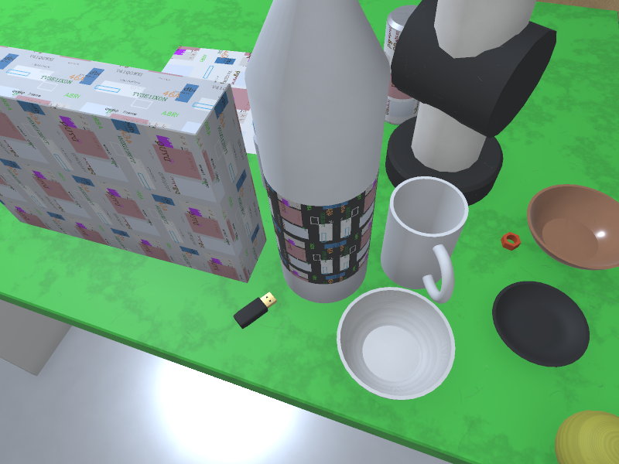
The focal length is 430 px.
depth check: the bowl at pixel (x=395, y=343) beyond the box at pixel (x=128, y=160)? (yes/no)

yes

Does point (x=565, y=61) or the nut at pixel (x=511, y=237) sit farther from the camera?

point (x=565, y=61)

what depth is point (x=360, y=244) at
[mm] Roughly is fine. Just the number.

364

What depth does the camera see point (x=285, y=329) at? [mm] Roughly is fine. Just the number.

414

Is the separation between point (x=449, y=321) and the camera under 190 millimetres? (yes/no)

no

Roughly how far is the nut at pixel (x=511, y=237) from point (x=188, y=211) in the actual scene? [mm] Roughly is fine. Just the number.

329

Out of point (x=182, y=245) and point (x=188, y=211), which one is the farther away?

point (x=182, y=245)

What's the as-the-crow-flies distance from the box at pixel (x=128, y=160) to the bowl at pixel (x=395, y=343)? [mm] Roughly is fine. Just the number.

275

